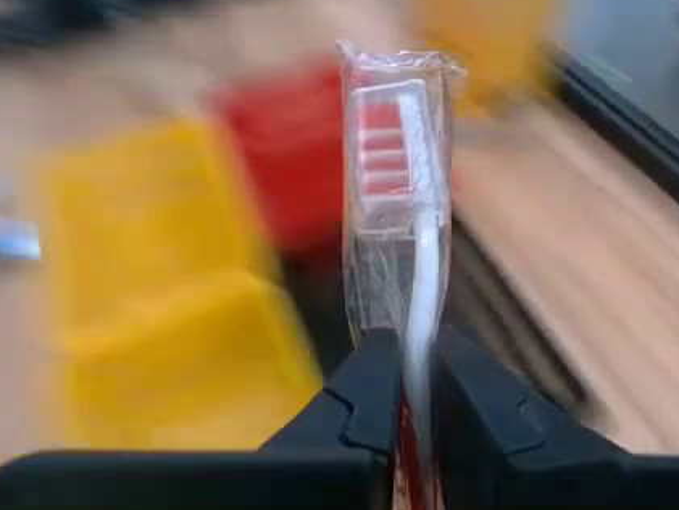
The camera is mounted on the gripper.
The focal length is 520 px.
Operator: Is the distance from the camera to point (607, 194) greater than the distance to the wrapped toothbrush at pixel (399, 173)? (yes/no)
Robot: yes
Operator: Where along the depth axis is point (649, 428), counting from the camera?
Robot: ~26.7 cm
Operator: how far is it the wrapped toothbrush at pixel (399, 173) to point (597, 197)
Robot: ~30.5 cm
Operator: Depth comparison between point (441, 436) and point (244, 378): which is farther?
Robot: point (244, 378)
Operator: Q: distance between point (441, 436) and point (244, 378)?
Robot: ~23.0 cm
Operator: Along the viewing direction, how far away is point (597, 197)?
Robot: ~37.0 cm
